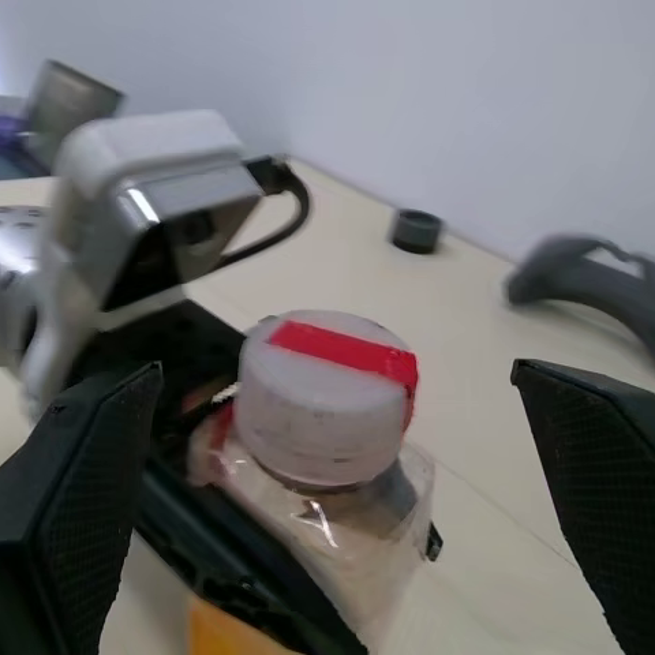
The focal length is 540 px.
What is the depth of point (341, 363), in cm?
11.3
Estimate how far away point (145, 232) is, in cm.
11.7
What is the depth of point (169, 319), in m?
0.177
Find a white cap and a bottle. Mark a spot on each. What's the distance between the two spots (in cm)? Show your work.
White cap: pixel (322, 422), depth ≈ 10.3 cm
Bottle: pixel (307, 449), depth ≈ 10.7 cm
Offset in the image plane ≈ 0.7 cm
Depth offset = 10.7 − 10.3 = 0.4 cm
Distance = √(offset in the image plane² + depth offset²) = √(0.7² + 0.4²) = 0.8 cm
